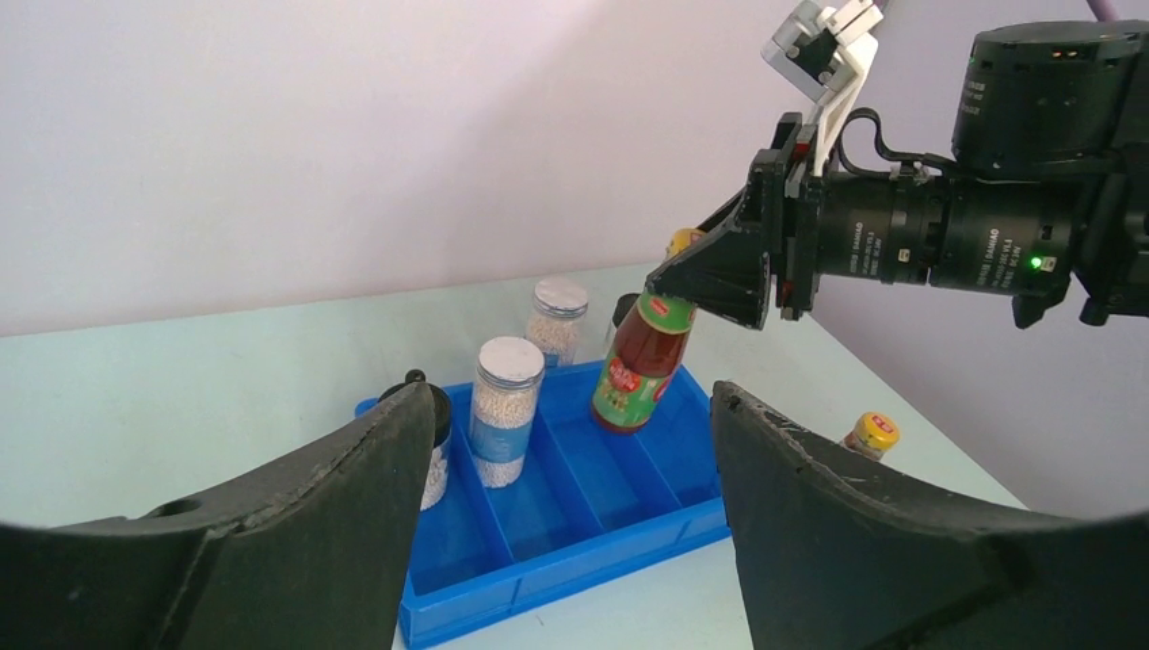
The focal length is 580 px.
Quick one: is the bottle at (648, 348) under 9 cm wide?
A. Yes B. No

A

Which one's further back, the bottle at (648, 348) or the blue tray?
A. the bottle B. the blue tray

B

